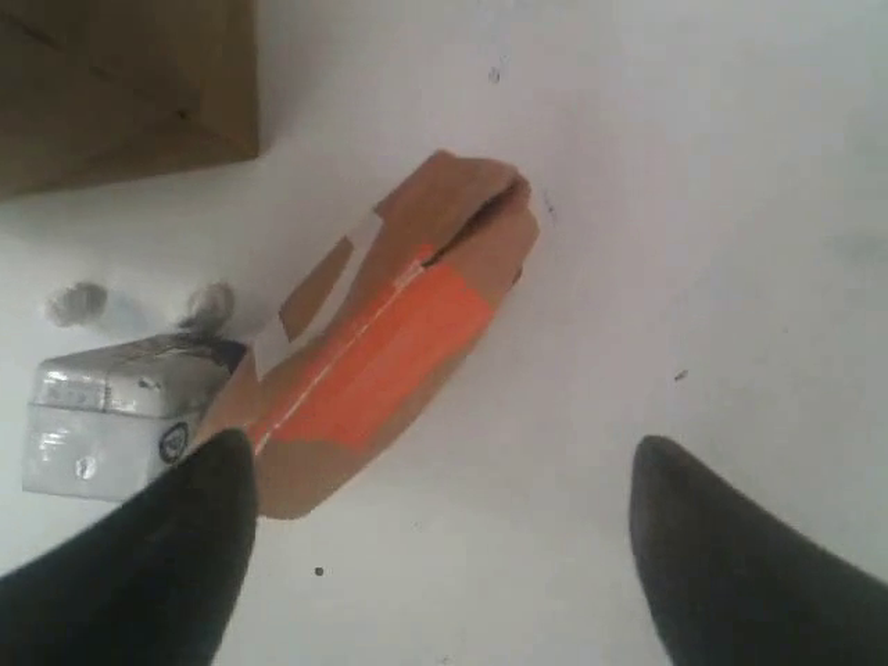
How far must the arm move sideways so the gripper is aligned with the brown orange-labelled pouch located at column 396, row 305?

left by 1.1 cm

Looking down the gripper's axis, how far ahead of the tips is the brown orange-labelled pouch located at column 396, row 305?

6.4 cm

